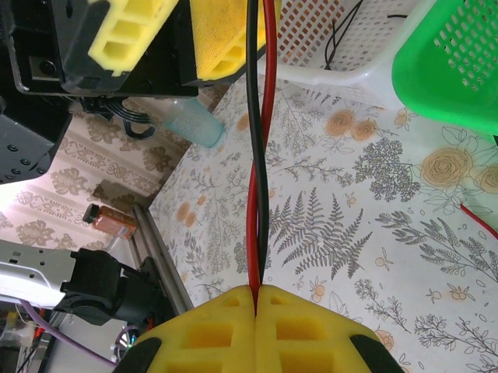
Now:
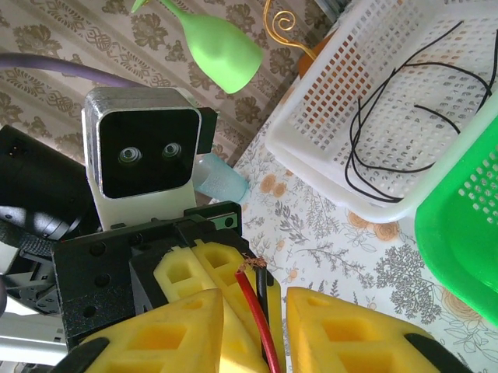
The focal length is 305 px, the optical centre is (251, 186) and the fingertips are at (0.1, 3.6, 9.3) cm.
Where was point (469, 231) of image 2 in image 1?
[445, 88]
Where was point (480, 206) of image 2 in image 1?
[455, 63]
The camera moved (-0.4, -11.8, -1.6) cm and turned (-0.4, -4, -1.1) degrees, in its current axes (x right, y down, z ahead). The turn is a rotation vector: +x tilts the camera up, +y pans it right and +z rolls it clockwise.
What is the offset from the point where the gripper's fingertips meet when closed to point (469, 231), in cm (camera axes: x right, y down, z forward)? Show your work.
Match in image 1: (445, 88)
Lens distortion: small
With the camera's turn undone = (445, 88) rotated by (0.4, 4, 1.1) degrees = (479, 85)
Parallax in y = 85 - 231 = -146 px
Pixels from centre = 85 - 186 = -101 px
Depth = (focal length · move down - pixels from centre · move ahead) / parallax = (305 · (-11.8) - (-101) · (-1.6)) / (-146) = (-3599 - 161.6) / (-146) = -3760.6 / (-146) = 25.8 cm
Right of the camera ≈ 18.8 cm
Down from the camera ≈ 3.9 cm
From the fingertips = (right, down, depth) - fingertips = (18.8, 3.9, 25.8) - (0.1, 3.6, 9.3) = (18.7, 0.3, 16.5) cm
Would the fingertips close on that exact spot? no
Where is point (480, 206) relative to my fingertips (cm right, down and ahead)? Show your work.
Match in image 1: (455, 63)
Lens distortion: small
With the camera's turn undone = (455, 63) rotated by (0.4, 4, 1.1) degrees = (491, 58)
Parallax in y = 58 - 206 = -148 px
Pixels from centre = 58 - 186 = -128 px
Depth = (focal length · move down - pixels from centre · move ahead) / parallax = (305 · (-11.8) - (-128) · (-1.6)) / (-148) = (-3599 - 204.8) / (-148) = -3803.8 / (-148) = 25.7 cm
Right of the camera ≈ 19.6 cm
Down from the camera ≈ 1.7 cm
From the fingertips = (right, down, depth) - fingertips = (19.6, 1.7, 25.7) - (0.1, 3.6, 9.3) = (19.5, -1.9, 16.4) cm
Would the fingertips close on that exact spot? no
